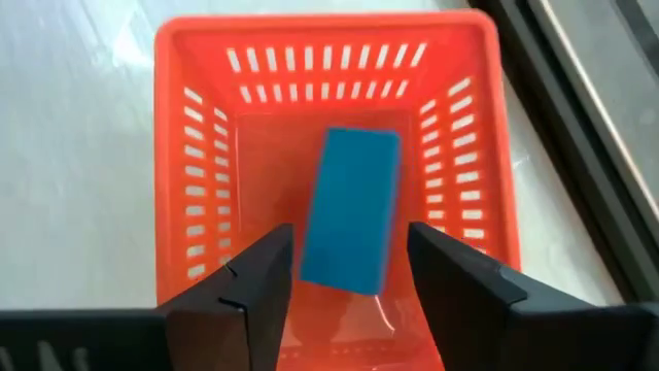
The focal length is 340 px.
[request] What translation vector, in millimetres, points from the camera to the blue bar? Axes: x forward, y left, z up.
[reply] (131, -9, -11)
